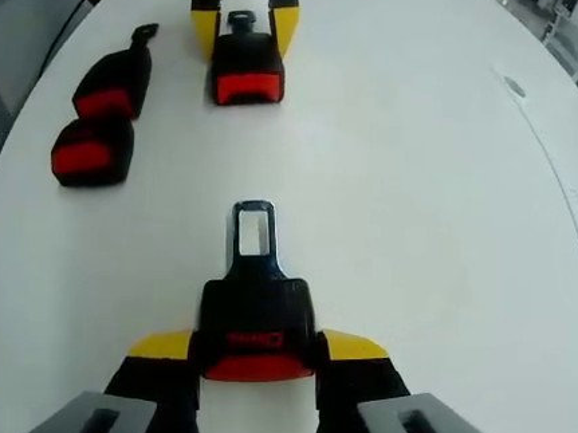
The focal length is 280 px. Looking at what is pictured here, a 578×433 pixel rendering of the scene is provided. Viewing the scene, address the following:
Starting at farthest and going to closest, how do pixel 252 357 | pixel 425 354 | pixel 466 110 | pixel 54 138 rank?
pixel 466 110, pixel 54 138, pixel 425 354, pixel 252 357

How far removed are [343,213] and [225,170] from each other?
0.076 meters

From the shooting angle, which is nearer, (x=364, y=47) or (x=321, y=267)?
(x=321, y=267)

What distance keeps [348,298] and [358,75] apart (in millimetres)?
197

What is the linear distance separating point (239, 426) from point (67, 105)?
0.917 ft

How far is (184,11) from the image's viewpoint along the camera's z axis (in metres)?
0.267

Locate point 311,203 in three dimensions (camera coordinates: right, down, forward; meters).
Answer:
(0.014, -0.008, 0.169)

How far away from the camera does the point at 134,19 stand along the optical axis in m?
0.257

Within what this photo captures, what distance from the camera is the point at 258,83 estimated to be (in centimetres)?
18.0

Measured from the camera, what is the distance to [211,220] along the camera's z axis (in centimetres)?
15.5

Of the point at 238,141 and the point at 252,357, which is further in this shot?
the point at 238,141

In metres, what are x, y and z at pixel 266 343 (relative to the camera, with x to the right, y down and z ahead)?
(-0.008, 0.051, 0.106)

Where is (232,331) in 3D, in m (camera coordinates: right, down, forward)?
(-0.022, 0.047, 0.108)

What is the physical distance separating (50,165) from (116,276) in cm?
11.3

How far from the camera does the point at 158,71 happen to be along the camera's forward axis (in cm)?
20.9

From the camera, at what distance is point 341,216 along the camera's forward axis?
0.550ft

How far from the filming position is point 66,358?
106mm

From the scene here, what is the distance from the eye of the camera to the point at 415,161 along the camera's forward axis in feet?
0.648

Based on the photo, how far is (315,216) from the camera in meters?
0.165

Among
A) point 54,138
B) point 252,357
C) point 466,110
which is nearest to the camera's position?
point 252,357

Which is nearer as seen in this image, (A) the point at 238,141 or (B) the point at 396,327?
(B) the point at 396,327

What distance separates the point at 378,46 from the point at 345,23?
5.2 centimetres

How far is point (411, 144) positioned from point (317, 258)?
124mm
